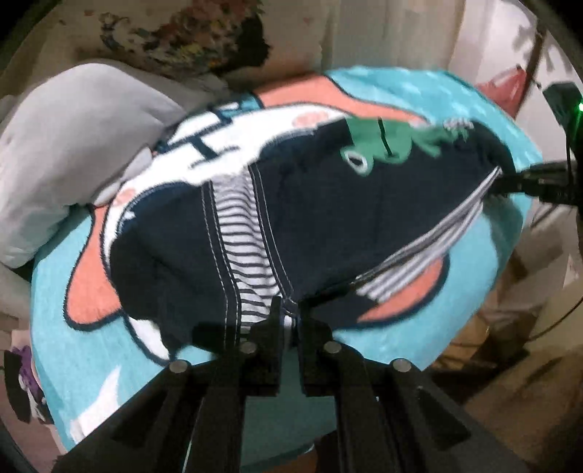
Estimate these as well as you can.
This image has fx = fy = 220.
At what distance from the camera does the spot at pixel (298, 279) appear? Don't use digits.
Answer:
fourteen centimetres
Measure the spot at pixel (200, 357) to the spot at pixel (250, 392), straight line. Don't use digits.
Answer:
nine centimetres
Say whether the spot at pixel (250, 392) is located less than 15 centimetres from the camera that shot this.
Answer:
yes
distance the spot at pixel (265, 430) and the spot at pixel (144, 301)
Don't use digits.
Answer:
twelve centimetres
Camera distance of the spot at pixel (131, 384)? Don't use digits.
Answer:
twelve centimetres
